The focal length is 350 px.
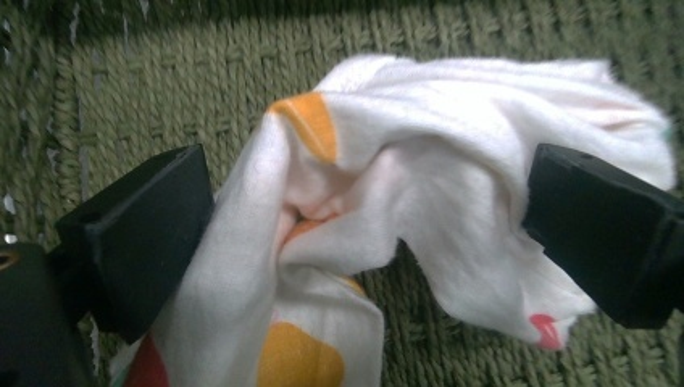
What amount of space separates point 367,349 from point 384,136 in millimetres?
68

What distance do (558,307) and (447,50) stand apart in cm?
9.7

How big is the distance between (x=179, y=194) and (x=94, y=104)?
77mm

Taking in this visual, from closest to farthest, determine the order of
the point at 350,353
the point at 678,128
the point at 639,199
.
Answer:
the point at 639,199
the point at 350,353
the point at 678,128

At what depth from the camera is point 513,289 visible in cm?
8.2

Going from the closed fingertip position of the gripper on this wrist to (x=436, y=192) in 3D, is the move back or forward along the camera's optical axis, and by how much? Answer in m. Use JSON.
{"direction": "back", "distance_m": 0.023}

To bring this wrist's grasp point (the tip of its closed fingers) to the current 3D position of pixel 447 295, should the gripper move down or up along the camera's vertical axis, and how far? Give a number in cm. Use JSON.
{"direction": "down", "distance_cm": 3.1}

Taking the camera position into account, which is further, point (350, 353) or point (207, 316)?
point (350, 353)

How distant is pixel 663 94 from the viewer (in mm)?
139

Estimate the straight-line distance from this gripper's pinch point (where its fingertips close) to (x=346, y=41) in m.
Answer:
0.058

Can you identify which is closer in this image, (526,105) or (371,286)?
(526,105)

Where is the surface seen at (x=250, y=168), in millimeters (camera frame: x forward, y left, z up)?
(74, 19, 5)

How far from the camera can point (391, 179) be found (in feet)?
0.260

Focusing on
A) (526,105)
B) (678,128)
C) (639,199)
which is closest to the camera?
(639,199)

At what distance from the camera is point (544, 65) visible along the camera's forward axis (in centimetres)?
8.9

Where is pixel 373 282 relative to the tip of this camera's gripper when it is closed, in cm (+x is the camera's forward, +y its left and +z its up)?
(1.3, -0.6, -3.6)

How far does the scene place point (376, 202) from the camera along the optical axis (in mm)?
76

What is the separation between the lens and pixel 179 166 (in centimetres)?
7.8

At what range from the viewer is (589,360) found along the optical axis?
12.3cm

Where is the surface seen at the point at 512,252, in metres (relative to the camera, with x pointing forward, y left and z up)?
(0.083, -0.040, -0.014)

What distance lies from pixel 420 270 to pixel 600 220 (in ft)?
0.210

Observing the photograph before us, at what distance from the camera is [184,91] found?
0.414ft

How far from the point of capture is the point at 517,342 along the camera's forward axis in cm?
12.1

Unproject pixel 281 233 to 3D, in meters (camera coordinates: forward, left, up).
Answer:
(0.086, 0.015, -0.010)

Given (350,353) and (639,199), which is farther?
(350,353)

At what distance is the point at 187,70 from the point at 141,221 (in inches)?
3.22

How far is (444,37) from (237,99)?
0.082 metres
